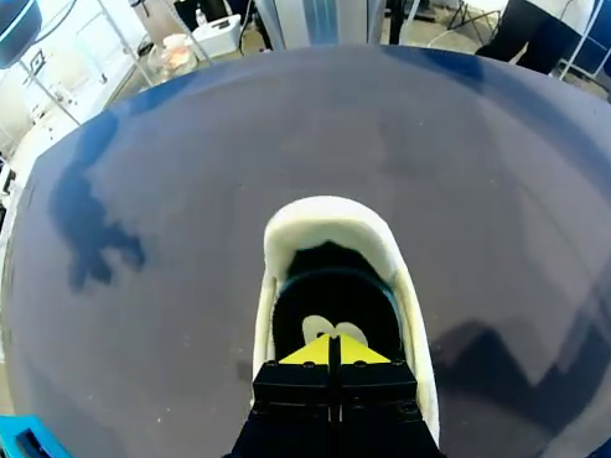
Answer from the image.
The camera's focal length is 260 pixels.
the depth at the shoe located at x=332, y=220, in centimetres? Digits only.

7.9

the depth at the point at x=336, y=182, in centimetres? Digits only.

21.9

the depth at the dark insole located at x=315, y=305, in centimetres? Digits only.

10.4

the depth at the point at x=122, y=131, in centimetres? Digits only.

32.3

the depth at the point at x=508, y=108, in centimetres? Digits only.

22.1

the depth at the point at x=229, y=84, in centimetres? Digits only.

30.0

